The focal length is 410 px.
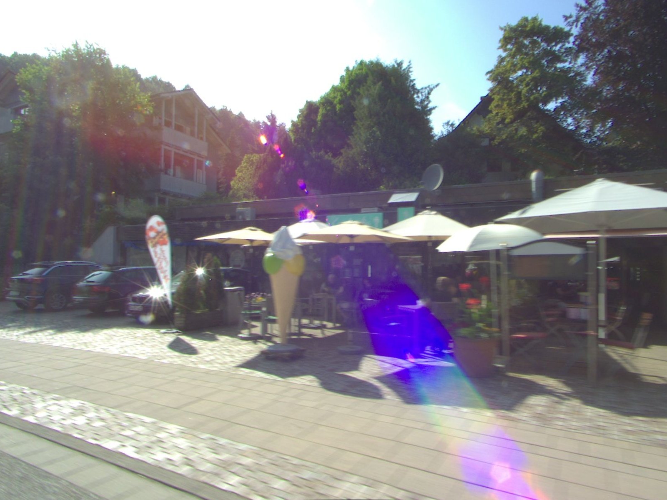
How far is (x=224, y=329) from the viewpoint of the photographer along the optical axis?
967 centimetres

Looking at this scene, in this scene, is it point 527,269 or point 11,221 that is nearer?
point 527,269

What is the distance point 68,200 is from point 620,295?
85.4 ft

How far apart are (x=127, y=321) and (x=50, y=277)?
427cm

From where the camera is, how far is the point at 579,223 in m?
7.60

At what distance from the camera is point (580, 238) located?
898 centimetres

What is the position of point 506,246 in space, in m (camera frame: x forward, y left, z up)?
(5.58, -2.41, 0.05)

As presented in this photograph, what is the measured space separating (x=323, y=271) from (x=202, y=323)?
5.40 meters

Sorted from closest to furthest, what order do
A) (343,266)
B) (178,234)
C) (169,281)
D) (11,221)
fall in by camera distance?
(169,281) → (343,266) → (178,234) → (11,221)

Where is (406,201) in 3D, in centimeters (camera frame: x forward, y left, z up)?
(1510, -272, 172)

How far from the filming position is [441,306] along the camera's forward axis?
668 centimetres

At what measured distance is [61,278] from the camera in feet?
44.8

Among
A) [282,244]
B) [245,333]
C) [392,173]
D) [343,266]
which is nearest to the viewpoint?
[282,244]

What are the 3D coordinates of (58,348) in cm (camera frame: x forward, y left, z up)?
(752, 491, -169)

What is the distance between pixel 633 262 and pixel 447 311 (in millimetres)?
18292

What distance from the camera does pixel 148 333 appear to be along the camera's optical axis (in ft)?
29.5

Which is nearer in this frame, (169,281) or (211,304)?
(169,281)

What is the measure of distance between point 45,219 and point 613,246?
95.1 ft

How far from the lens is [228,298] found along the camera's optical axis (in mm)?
10621

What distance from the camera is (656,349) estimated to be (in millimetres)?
7445

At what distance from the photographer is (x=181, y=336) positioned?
8.65 meters

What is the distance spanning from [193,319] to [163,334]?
90 centimetres

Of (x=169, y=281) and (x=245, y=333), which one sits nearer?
(x=245, y=333)
